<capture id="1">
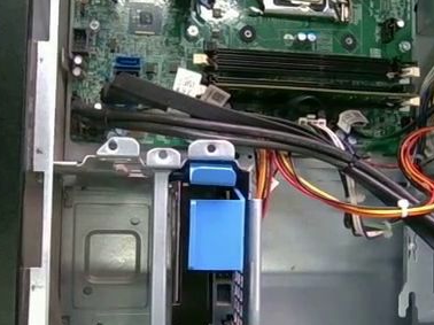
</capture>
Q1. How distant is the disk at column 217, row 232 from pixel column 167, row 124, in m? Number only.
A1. 0.09

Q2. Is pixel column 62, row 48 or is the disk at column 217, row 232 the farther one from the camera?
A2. pixel column 62, row 48

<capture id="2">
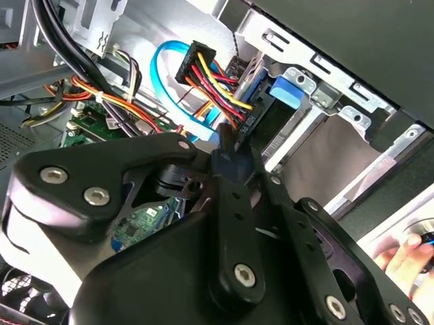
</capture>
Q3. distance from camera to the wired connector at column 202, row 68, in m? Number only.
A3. 0.15

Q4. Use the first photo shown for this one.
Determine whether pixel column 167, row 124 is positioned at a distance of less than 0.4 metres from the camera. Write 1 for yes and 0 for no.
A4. 1

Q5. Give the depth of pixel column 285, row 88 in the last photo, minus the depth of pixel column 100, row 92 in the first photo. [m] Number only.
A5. -0.16

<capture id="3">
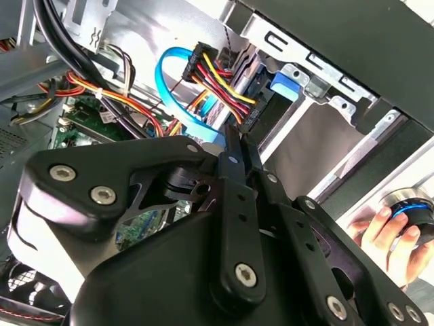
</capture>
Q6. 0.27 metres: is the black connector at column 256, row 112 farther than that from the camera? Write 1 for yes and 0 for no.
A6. 0

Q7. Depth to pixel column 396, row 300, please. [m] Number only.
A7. 0.08

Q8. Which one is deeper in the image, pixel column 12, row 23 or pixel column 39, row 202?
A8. pixel column 12, row 23

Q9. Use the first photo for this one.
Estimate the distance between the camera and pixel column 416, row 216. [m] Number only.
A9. 0.24

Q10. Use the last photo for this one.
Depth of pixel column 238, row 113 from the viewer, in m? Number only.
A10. 0.16

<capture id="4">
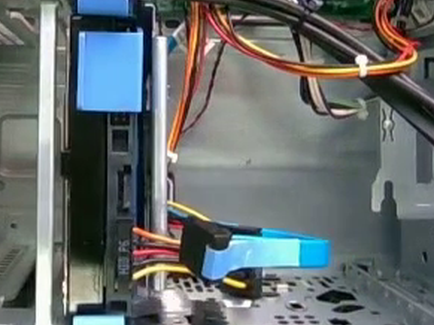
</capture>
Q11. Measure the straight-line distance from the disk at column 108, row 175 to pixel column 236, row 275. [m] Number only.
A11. 0.06

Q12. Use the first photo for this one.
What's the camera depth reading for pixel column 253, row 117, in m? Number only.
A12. 0.25

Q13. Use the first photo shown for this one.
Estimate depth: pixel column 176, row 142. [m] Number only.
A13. 0.31

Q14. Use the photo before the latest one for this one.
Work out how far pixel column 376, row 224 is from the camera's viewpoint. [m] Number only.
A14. 0.37

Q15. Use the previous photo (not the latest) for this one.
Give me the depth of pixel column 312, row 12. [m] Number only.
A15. 0.12

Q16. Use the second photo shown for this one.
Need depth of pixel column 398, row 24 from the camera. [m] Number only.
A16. 0.10

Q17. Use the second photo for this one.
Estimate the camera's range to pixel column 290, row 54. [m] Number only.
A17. 0.12

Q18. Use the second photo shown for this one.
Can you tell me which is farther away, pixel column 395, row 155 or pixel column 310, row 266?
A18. pixel column 395, row 155

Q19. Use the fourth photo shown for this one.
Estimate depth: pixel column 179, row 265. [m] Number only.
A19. 0.20

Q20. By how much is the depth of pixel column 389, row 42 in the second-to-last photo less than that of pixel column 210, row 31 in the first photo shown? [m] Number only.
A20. 0.19

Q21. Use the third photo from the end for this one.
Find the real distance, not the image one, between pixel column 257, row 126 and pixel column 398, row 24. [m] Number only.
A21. 0.08

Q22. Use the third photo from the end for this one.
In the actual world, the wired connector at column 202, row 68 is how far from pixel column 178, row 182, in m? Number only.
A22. 0.07

